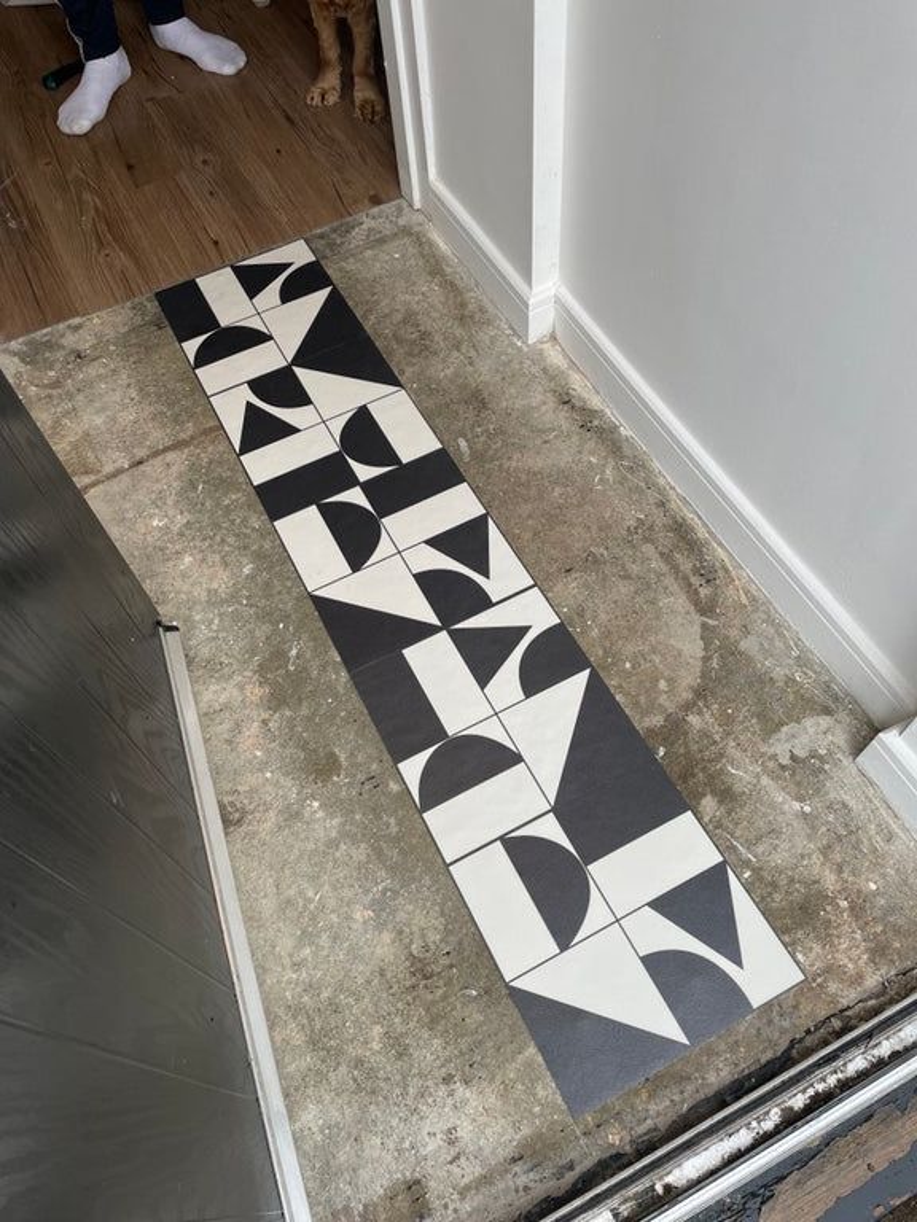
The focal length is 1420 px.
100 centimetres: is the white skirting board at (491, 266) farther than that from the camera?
Yes
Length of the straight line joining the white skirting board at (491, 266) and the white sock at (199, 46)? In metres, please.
0.928 metres
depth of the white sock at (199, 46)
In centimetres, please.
281.7 centimetres
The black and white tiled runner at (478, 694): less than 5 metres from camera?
Yes
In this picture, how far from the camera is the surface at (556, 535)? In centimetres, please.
212.0 centimetres
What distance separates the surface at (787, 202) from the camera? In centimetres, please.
172.2 centimetres
